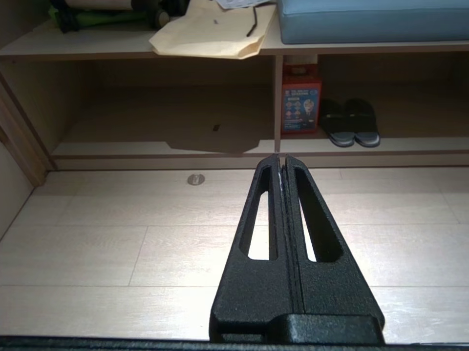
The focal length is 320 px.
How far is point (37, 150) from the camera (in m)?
1.035
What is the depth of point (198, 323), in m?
0.733
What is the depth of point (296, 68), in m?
1.089
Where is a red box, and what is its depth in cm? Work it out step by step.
Location: (301, 79)
Edge pixels: (301, 65), (301, 132)
Span in pixels = 132 - 65 = 67 px
Actual span ~ 23.1 cm
Depth = focal length * actual span / span in pixels = 320 * 23.1 / 67 = 110.3 cm
